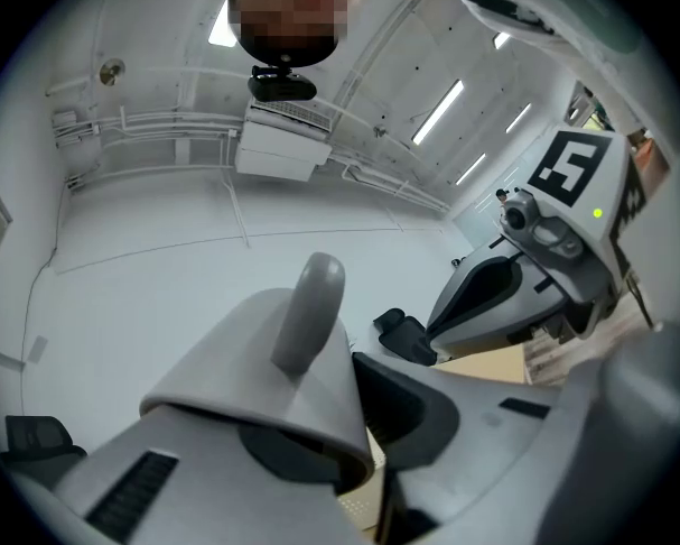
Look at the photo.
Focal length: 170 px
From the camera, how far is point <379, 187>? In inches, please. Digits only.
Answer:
100.3
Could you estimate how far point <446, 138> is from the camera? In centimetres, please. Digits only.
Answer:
322.7
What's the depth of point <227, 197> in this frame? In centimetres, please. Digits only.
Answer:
142.1
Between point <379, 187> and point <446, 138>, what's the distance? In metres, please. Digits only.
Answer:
3.010
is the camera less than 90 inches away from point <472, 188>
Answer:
No
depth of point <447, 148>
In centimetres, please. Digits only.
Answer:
356.2
